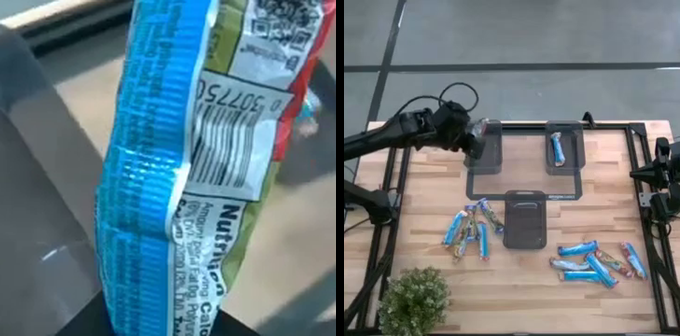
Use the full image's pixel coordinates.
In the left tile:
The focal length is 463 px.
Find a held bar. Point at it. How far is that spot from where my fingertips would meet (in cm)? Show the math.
Where the fingertips would meet: at (149, 310), depth ≈ 11.0 cm
Held bar: at (208, 138), depth ≈ 6.7 cm
Forward = object depth - fingertip depth = 6.7 - 11.0 = -4.3 cm
Right of the fingertips ≈ 0.5 cm
Down from the fingertips ≈ -3.2 cm
Distance = sqrt(forward^2 + right^2 + down^2) = sqrt((-4.3)^2 + 0.5^2 + (-3.2)^2) = 5.4 cm
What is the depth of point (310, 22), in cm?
6.3
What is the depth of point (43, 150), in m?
0.342
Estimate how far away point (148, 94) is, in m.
0.065
